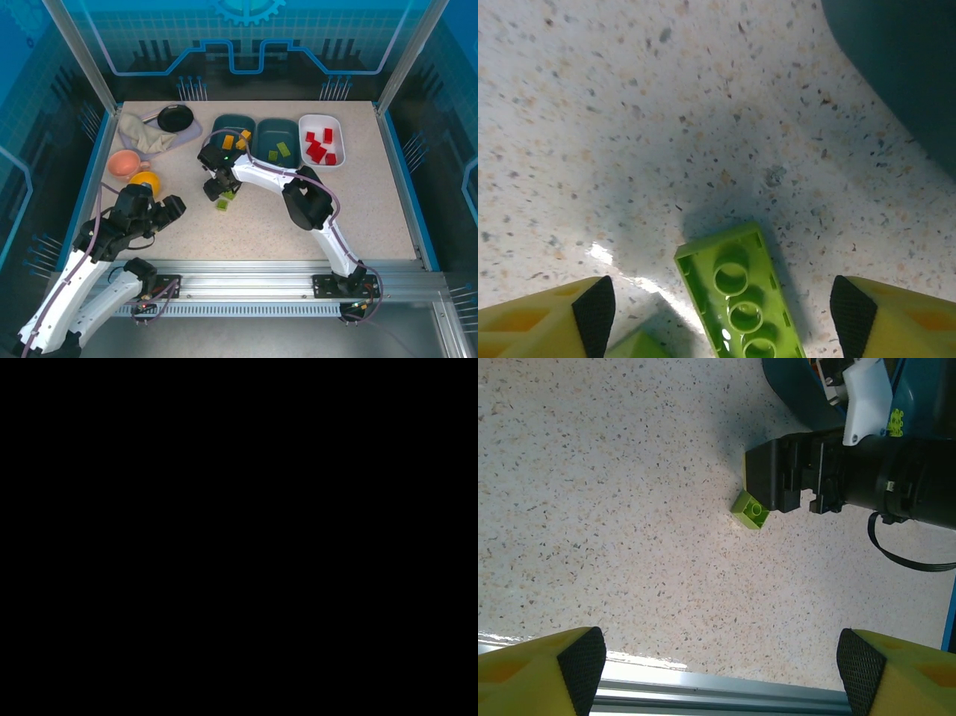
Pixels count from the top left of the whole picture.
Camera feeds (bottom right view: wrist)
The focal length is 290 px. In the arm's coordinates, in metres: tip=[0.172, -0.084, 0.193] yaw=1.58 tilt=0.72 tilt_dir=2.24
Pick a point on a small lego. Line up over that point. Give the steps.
Small lego: at (751, 509)
Going straight down, the gripper lands at: (598, 567)
Error right in the picture ~ 0.149 m
Error up in the picture ~ 0.051 m
Picture right, in the arm's axes = (cos(yaw), sin(yaw)) = (cos(1.58), sin(1.58)) = (-0.009, 1.000)
Picture up, in the arm's axes = (-sin(yaw), cos(yaw)) = (-1.000, -0.009)
Move = error right * picture right + error up * picture up = 0.149 * (-0.009, 1.000) + 0.051 * (-1.000, -0.009) = (-0.052, 0.149) m
New position = tip + move = (0.172, -0.084) + (-0.052, 0.149) = (0.120, 0.065) m
Length of the move = sqrt((-0.052)**2 + 0.149**2) = 0.158 m
Lined up to begin with (within 0.02 m)? 0.158 >= 0.02, so no
